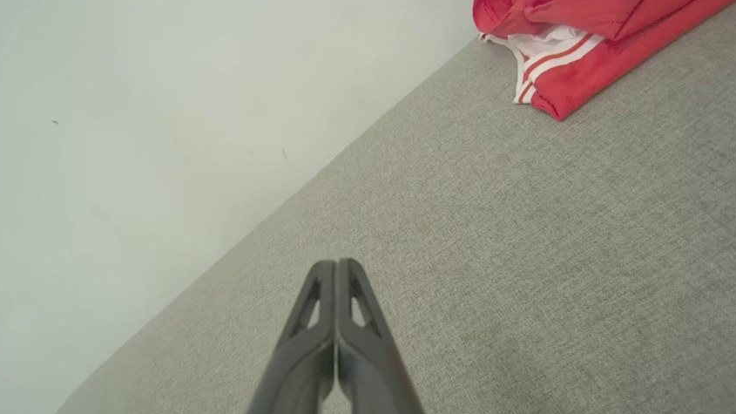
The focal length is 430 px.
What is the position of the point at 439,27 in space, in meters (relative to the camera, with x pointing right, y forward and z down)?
(0.090, 0.577, -0.226)

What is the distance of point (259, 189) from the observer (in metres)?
0.65

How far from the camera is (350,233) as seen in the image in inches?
12.38

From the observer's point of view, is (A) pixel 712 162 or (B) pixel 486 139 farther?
(B) pixel 486 139

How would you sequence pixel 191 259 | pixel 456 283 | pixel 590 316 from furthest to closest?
pixel 191 259, pixel 456 283, pixel 590 316

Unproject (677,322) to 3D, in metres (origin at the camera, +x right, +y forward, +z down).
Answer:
(0.109, 0.148, 0.041)

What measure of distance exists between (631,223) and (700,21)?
0.13 metres

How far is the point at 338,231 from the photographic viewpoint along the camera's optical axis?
0.33 metres

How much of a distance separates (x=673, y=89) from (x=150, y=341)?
1.649ft

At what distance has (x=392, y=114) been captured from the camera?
0.44 metres

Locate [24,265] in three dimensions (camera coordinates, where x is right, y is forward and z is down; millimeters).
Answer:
(-571, 671, 94)

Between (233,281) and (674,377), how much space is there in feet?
1.17

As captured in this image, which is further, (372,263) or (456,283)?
(372,263)

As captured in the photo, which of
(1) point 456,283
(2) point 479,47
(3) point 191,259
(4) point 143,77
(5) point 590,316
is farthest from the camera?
(3) point 191,259

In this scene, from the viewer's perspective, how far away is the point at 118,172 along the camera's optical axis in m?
0.62

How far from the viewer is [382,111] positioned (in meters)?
0.62

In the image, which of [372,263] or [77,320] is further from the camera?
[77,320]

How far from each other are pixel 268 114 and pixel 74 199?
0.33 meters

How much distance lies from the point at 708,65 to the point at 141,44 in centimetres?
57.3

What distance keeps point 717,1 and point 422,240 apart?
0.634ft

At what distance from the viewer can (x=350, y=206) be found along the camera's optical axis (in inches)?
13.62

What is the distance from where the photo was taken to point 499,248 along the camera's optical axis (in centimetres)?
21.7

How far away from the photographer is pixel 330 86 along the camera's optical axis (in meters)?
0.60
